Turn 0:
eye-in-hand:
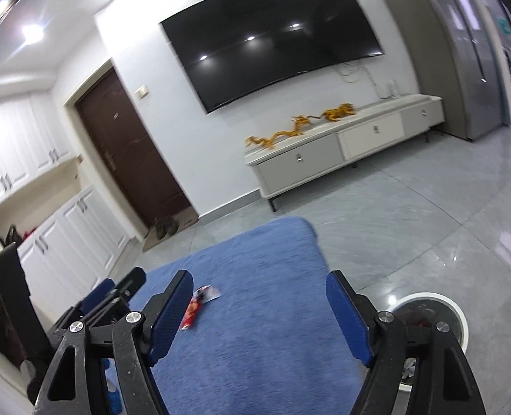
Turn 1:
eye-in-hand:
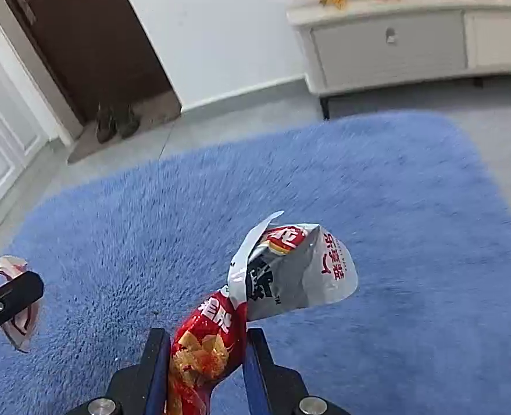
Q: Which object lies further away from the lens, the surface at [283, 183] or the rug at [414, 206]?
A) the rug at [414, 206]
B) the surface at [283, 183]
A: B
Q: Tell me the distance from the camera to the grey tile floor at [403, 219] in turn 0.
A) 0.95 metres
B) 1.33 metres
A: A
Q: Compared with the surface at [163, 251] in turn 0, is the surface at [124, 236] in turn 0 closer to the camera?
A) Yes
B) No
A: B
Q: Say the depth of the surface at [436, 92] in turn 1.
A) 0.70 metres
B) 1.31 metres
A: B
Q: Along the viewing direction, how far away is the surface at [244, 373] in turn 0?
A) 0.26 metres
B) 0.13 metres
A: A
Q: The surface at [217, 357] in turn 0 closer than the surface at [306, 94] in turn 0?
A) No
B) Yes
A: B
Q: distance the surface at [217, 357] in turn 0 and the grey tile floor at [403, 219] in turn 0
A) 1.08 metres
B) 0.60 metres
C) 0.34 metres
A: A
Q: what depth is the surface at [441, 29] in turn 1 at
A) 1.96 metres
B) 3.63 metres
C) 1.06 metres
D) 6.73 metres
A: C
